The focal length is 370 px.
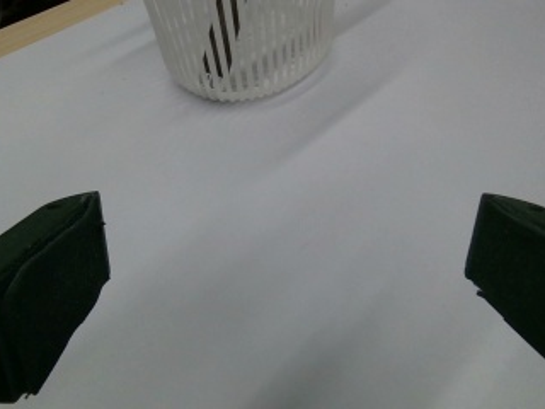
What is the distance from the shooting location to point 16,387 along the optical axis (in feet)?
0.197

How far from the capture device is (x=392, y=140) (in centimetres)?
22.5

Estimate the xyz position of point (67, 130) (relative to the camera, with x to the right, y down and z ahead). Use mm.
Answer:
(-137, -49, 241)

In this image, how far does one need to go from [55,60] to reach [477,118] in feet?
1.038

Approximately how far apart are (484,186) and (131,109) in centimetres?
22.4

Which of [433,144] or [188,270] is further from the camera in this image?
[433,144]

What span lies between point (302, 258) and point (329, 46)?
0.171m

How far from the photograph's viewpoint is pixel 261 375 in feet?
0.489

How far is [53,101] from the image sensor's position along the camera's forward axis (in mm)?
261

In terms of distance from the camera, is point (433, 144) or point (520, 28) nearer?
point (433, 144)

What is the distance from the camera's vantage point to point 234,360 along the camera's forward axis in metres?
0.153

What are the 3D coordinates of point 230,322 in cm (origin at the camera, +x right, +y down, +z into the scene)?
(-1.8, 5.2, 16.2)

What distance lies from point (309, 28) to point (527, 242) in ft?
0.641

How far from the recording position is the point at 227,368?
0.494 ft

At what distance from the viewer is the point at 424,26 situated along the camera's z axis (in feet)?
0.981

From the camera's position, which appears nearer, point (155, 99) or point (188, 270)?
point (188, 270)

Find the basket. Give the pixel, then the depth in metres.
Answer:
(244, 46), 0.211 metres

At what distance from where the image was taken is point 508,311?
8.1 centimetres
